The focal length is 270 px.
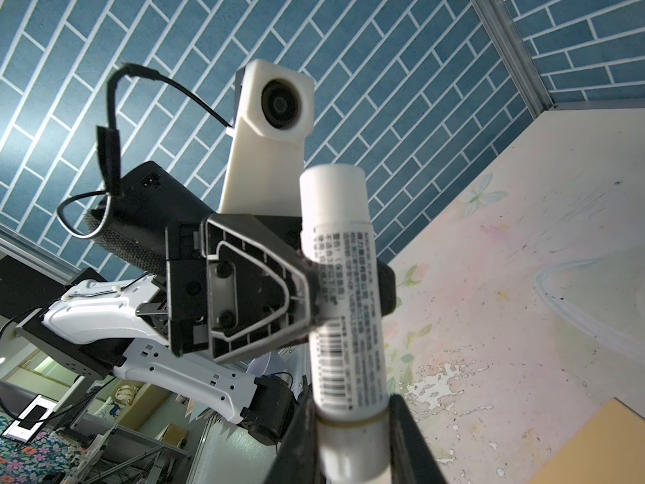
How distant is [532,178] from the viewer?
0.466 metres

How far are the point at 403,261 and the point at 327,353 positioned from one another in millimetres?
575

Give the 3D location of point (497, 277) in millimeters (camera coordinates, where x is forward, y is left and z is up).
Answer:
(398, -274, -51)

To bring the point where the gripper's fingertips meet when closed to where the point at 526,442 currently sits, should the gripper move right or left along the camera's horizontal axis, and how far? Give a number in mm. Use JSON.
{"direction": "right", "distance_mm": 202}

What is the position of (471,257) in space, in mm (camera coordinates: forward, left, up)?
(466, -271, -27)

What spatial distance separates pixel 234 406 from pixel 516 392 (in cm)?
39.7

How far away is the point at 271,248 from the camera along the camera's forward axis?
0.332 feet

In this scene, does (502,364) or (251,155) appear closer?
(251,155)

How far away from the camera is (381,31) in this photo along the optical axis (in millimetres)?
554

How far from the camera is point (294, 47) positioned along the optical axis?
1.837ft

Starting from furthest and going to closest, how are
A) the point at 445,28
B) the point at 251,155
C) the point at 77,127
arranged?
the point at 77,127 → the point at 445,28 → the point at 251,155

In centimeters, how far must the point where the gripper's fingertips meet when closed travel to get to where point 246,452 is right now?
72.1

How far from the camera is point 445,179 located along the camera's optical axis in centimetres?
66.2

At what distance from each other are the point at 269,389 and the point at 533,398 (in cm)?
38.4

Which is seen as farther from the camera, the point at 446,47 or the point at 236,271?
the point at 446,47

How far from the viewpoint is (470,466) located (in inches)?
11.03

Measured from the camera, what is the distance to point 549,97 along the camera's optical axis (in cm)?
57.2

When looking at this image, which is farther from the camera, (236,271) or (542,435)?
(542,435)

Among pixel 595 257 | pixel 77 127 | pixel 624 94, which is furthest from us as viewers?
pixel 77 127

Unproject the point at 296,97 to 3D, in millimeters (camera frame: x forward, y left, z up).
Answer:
(148, 13, 71)

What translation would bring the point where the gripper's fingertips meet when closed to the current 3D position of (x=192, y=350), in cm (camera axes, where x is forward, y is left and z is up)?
(5.5, 7.5, 0.2)

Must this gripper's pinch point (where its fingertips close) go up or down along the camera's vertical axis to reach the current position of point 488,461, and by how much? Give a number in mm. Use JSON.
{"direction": "down", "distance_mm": 169}

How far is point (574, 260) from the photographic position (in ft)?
1.058

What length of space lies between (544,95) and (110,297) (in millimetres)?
854

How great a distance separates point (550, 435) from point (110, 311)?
0.470m

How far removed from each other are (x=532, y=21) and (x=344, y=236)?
68.2cm

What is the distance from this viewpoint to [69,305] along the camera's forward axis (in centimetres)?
35.0
